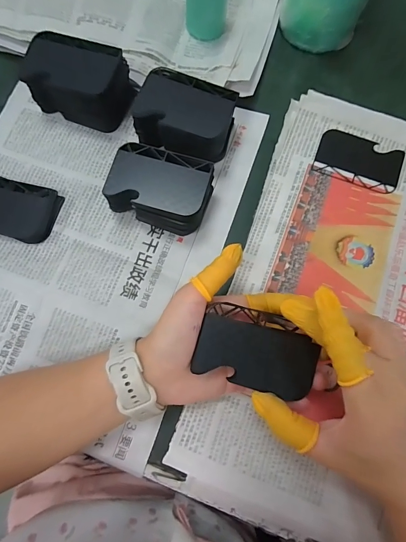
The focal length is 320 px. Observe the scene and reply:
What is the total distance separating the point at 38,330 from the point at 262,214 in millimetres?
233

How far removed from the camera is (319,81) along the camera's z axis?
0.351 m

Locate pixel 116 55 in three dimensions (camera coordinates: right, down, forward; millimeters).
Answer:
(-78, -196, 293)

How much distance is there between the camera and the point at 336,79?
35.1 centimetres

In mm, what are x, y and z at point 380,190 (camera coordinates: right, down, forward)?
(175, -79, 316)

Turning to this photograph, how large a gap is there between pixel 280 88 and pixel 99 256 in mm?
260

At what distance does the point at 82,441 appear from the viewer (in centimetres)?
23.8

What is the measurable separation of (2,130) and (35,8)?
13.6 cm

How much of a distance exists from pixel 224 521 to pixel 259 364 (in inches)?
8.19

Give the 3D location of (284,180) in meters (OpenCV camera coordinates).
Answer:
(0.079, -0.089, 0.315)

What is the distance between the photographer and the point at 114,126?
33.5 cm

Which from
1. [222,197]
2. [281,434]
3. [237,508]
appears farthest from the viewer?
[222,197]

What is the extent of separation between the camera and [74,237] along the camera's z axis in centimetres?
31.3

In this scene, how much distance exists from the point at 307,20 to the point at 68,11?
0.252 meters

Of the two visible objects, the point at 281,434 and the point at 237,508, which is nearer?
the point at 281,434

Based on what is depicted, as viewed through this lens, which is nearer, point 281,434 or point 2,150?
point 281,434

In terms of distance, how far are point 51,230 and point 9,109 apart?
0.145m

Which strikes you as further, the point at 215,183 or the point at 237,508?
the point at 215,183

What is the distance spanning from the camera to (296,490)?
9.97 inches

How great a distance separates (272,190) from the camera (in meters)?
0.315

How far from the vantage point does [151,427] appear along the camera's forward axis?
0.275 m

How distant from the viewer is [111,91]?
30.6 cm

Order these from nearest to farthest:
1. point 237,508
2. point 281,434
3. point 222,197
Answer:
point 281,434
point 237,508
point 222,197
